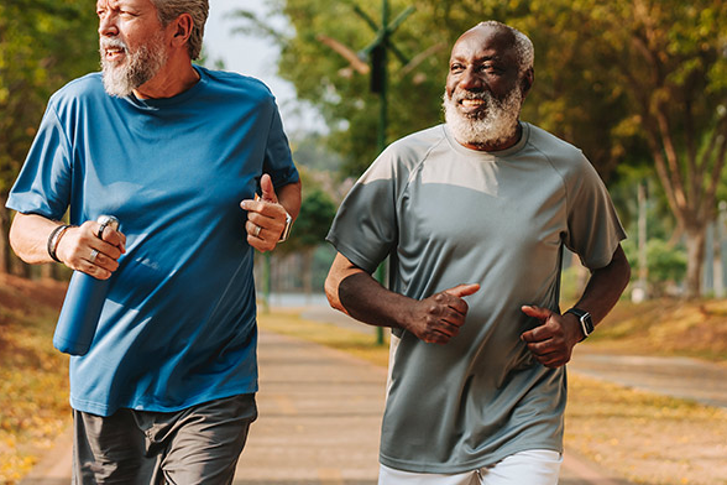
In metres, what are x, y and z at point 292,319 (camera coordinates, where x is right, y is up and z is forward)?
(-2.60, -2.81, 47.29)

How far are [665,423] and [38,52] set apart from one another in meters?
20.6

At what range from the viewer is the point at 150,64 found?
139 inches

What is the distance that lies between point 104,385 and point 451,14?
2798 centimetres

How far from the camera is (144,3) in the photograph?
3545mm

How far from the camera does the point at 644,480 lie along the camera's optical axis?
8838mm

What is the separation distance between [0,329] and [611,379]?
9361mm

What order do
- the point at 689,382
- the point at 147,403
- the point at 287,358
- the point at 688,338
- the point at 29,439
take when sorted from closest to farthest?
1. the point at 147,403
2. the point at 29,439
3. the point at 689,382
4. the point at 287,358
5. the point at 688,338

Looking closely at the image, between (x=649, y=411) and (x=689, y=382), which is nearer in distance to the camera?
(x=649, y=411)

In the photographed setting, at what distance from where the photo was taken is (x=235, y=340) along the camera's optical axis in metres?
3.65

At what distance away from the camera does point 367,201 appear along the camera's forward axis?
4015mm

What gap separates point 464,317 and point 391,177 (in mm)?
547

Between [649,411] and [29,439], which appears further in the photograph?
[649,411]

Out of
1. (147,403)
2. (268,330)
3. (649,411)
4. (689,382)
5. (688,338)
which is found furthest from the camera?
(268,330)

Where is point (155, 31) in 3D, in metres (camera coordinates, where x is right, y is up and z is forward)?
(-0.58, 0.58, 3.55)

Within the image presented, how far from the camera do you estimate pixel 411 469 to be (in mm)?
3927

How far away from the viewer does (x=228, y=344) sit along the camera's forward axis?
3.64m

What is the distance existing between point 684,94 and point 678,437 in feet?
63.4

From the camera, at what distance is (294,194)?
3.93 meters

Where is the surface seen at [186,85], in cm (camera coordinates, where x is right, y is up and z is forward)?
(-51, 45, 368)

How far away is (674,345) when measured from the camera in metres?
27.6

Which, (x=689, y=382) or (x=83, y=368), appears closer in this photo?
(x=83, y=368)

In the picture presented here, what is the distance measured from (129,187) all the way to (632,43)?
87.8 feet
